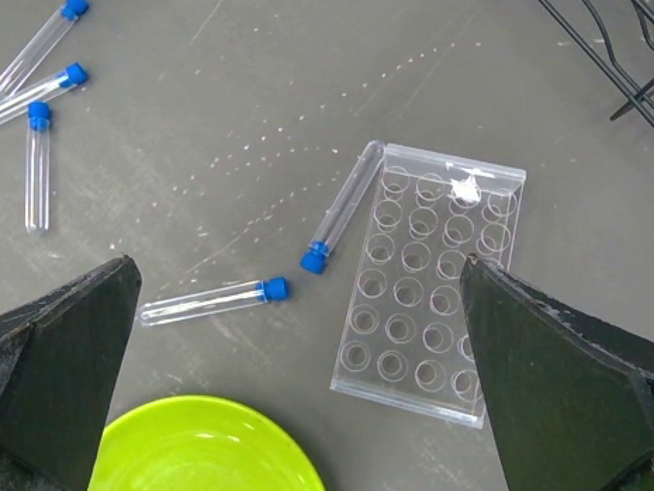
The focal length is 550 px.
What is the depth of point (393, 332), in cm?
30.6
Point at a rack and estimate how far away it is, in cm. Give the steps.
Position in the image: (425, 280)
Edges: (406, 408), (457, 157)
Size in the image = √((457 - 406)² + (408 - 157)²) = 256 px
Real size ≈ 14.6 cm
Depth = focal length · real size / size in the image = 550 · 14.6 / 256 = 31.4 cm
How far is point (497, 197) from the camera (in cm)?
32.1
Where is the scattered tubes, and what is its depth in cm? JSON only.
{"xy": [34, 44], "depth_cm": 38.0}
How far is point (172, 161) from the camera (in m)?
0.348
